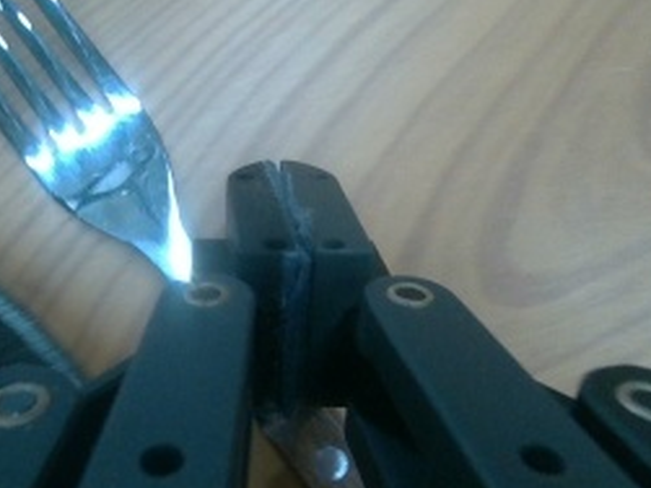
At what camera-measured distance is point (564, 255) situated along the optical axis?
0.12 meters

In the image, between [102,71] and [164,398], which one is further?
[102,71]

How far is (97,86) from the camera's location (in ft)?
0.34

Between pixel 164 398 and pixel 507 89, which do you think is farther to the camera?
pixel 507 89

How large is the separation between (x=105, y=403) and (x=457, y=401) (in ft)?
0.14

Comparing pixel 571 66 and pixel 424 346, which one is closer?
pixel 424 346

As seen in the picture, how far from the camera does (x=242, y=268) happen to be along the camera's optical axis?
0.274ft

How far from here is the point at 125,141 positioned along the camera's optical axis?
103 mm

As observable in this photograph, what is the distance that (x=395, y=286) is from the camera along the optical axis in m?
0.08

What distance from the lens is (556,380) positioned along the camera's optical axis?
0.392 ft

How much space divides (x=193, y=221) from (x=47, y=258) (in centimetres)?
2.8

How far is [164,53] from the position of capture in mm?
107

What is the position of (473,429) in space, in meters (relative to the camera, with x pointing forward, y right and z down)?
(0.059, 0.015, 0.019)

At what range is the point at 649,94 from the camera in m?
0.13

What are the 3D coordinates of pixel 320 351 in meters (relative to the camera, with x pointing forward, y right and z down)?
(0.088, -0.001, 0.017)

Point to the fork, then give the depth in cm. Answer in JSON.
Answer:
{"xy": [92, 146], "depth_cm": 10.2}

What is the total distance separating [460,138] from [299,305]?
0.177 ft

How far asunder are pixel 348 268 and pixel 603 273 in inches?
2.56
